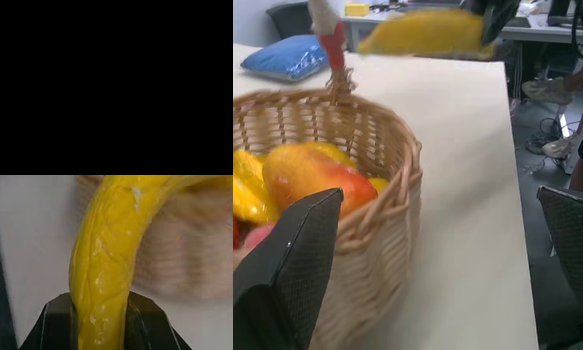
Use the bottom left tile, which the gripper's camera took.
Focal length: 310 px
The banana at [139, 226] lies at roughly 8.4cm from the camera.
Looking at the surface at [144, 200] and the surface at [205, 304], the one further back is the surface at [205, 304].
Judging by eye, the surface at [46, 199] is 35.6cm from the camera.
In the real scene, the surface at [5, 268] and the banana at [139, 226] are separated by 25.5cm, point to point.
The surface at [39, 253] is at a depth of 31.1cm.
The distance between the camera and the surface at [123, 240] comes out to 8.1cm.
